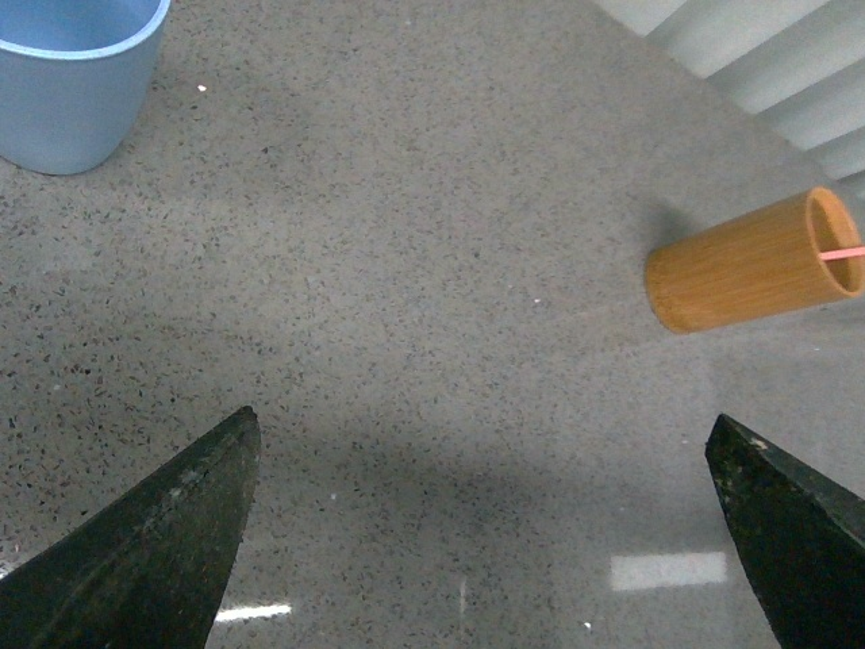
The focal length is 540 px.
How much approach distance remains between the fingertips and the pink chopstick?
About 0.274 m
how far left-right is the pink chopstick relative to the hand
Right 0.281 m
